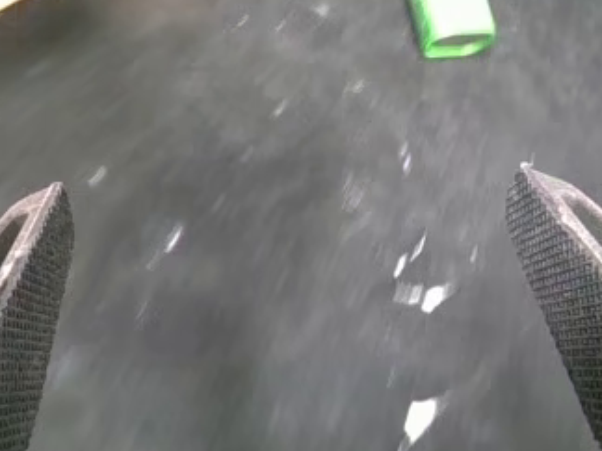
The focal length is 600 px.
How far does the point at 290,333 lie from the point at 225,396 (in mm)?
32

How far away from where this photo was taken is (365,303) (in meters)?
0.226

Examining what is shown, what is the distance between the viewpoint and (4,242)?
10.1cm

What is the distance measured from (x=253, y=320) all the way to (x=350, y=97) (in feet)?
0.327

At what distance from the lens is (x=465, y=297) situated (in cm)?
23.9

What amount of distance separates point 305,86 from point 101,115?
8.2cm

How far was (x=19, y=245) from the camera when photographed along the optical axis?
0.324 ft

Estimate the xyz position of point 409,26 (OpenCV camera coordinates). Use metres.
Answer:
(0.047, -0.086, 0.265)

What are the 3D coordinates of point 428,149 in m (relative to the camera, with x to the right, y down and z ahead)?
(0.051, -0.031, 0.252)

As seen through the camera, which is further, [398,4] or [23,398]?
[398,4]

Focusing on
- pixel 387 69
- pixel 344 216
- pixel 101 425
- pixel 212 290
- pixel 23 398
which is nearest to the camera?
pixel 23 398

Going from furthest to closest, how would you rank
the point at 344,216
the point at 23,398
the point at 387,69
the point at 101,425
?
the point at 387,69 → the point at 344,216 → the point at 101,425 → the point at 23,398

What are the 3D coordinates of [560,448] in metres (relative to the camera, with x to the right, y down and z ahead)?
(0.096, 0.083, 0.234)

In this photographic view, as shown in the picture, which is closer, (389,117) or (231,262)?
(231,262)

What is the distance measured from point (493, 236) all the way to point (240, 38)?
0.425 feet

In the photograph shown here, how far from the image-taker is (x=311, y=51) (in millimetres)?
248

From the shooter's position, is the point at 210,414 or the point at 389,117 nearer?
the point at 210,414

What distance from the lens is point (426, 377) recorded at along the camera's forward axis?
226 millimetres

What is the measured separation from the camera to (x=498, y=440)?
227mm

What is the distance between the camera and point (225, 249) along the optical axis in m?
0.217

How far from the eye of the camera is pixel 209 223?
0.217m

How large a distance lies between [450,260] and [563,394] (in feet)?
0.216

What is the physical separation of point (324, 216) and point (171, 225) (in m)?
0.058
